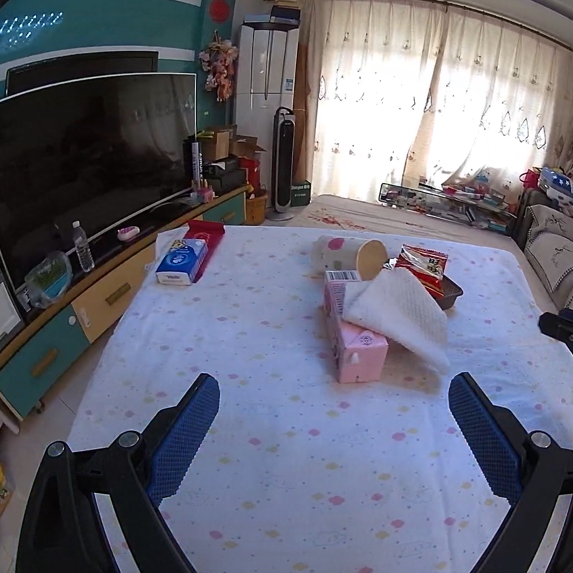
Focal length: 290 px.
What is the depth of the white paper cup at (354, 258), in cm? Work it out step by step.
Real size ≈ 9.8 cm
Edges: (312, 254), (386, 261)
Apparent size = √((386 - 312)² + (261 - 254)²) = 74 px
Distance = focal length · real size / apparent size = 290 · 9.8 / 74 = 38.4 cm
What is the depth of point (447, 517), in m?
0.162
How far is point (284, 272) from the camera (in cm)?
41.1
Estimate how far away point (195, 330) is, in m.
0.301
